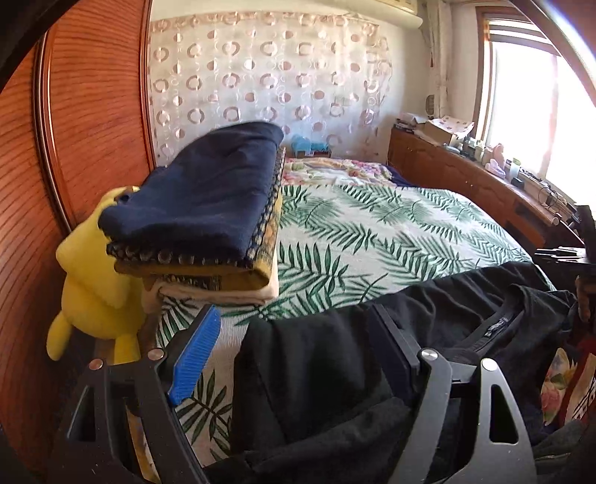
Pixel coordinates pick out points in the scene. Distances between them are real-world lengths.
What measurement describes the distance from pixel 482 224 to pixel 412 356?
0.486 meters

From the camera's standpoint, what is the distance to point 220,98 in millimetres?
1540

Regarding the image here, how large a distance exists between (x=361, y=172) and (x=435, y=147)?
2.704 ft

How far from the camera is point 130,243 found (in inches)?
7.02

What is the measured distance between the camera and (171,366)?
0.211 ft

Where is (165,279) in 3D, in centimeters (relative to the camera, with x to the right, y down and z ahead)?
(-12.5, 2.9, 20.3)

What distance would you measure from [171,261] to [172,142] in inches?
80.02

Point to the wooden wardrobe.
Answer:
(93,130)

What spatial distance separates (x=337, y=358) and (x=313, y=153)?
1.849 meters

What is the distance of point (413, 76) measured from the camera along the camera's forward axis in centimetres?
152.6

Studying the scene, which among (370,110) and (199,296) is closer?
(199,296)

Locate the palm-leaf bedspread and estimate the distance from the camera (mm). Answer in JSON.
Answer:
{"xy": [373, 231], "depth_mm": 321}

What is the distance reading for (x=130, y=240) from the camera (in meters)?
0.173

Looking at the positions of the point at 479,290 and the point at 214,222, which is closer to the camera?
the point at 214,222

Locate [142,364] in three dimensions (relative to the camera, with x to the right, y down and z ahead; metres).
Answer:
(-0.053, 0.041, 0.061)

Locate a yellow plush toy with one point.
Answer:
[89, 290]

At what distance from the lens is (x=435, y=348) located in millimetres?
170

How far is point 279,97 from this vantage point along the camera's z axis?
1621 millimetres

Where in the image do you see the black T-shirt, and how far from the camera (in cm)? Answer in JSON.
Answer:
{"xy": [466, 317], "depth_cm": 18.8}

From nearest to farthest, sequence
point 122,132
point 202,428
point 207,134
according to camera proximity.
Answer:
1. point 202,428
2. point 207,134
3. point 122,132

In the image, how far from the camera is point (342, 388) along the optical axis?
0.141 m
